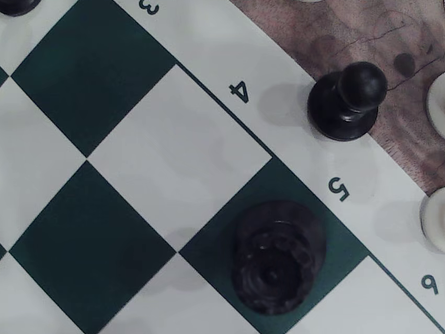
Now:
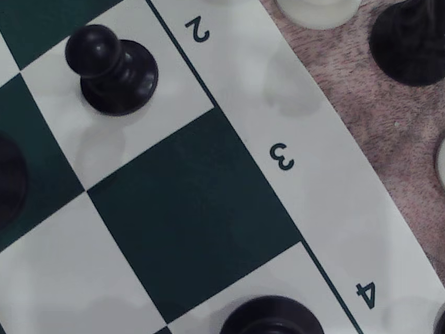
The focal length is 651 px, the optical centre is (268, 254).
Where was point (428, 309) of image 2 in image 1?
[296, 92]
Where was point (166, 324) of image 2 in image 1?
[86, 158]
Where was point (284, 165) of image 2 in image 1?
[151, 11]
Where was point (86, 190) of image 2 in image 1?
[10, 76]
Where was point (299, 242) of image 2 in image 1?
[176, 65]
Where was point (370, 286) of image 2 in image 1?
[241, 85]
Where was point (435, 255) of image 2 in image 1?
[292, 48]
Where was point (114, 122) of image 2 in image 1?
[21, 19]
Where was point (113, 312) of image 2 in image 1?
[45, 161]
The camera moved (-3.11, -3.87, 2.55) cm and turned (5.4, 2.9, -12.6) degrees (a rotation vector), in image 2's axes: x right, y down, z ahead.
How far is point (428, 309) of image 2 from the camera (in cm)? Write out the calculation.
Same point in image 1: (296, 92)
Lens distortion: too large to triangulate
Depth ≈ 14.8 cm
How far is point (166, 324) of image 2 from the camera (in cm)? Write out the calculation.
Same point in image 1: (86, 158)
Lens distortion: too large to triangulate
Depth ≈ 14.9 cm
